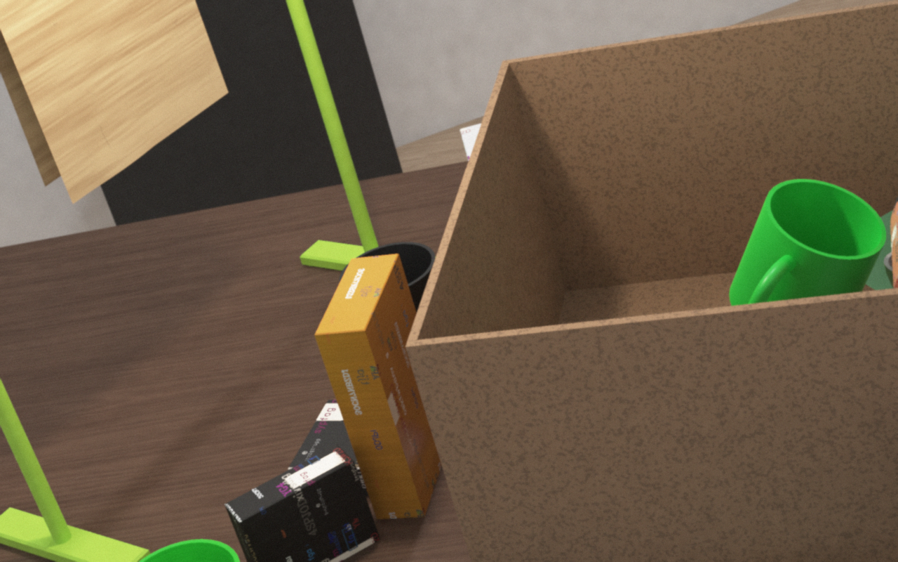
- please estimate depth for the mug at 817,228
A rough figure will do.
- 4 feet
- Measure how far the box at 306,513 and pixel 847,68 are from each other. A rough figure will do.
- 2 feet
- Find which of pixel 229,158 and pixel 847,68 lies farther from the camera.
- pixel 229,158
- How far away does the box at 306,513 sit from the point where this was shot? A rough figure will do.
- 4 feet
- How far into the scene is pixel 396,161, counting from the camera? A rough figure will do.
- 11 feet
